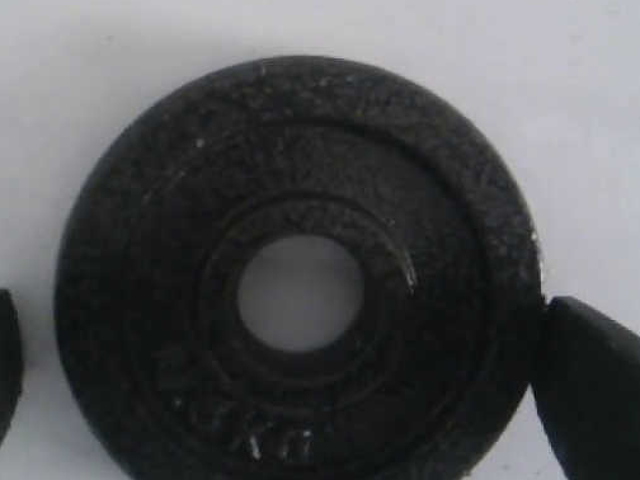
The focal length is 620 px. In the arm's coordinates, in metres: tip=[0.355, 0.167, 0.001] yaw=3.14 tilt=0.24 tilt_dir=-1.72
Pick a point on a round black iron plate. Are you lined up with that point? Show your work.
Round black iron plate: pixel (276, 147)
Going straight down, the gripper lands at: (278, 335)
Error right in the picture ≈ -0.002 m
Error up in the picture ≈ 0.037 m
Picture right, in the arm's axes = (cos(yaw), sin(yaw)) = (cos(3.14), sin(3.14)) = (-1.000, 0.002)
Picture up, in the arm's axes = (-sin(yaw), cos(yaw)) = (-0.002, -1.000)
Move = error right × picture right + error up × picture up = -0.002 × (-1.000, 0.002) + 0.037 × (-0.002, -1.000) = (0.002, -0.037) m
Target = tip + move = (0.355, 0.167) + (0.002, -0.037) = (0.357, 0.130) m
Length of the move = √(0.002² + (-0.037)²) = 0.037 m
Lined up (within 0.02 m)? 0.037 ≥ 0.02, so no
